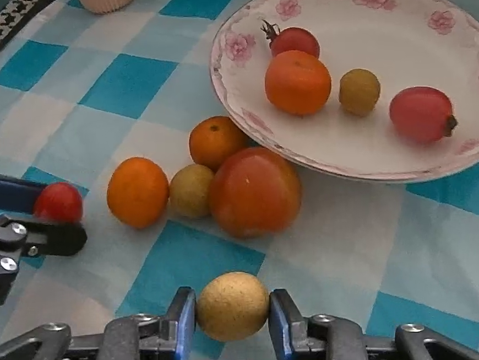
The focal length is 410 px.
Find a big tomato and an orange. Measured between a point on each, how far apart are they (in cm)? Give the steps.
Big tomato: at (256, 187), depth: about 17.7 cm
Orange: at (137, 197), depth: about 19.5 cm
Difference across the image: about 5.6 cm
Depth difference = 19.5 - 17.7 = 1.8 cm
Total distance = sqrt(difference across the image^2 + depth difference^2) = sqrt(5.6^2 + 1.8^2) = 5.9 cm
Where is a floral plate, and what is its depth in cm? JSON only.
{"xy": [387, 27], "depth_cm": 25.5}
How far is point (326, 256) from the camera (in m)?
0.191
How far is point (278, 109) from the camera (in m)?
0.229
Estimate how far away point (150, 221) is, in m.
0.202
